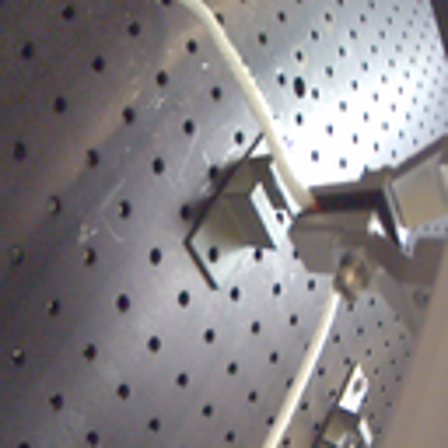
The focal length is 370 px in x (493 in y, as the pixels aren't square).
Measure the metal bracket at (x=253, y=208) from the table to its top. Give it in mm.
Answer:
around 30 mm
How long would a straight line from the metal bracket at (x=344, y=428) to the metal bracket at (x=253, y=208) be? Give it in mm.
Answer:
around 172 mm
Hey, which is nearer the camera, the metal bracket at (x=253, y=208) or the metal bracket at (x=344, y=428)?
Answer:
the metal bracket at (x=253, y=208)
